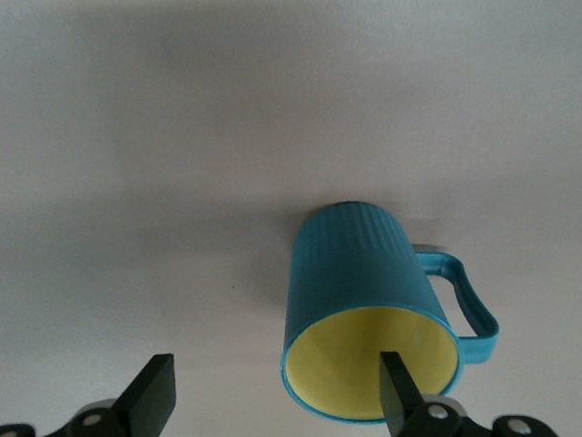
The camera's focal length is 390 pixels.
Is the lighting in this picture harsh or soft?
Soft and rather dim, with blurry shadows.

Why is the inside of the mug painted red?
It isn't red; it's yellow.

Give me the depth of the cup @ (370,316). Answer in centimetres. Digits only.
24.5

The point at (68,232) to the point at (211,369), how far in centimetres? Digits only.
15.1

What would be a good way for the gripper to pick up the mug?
Close the jaws gently on the handle or the rim, so the mug doesn't slip or roll.

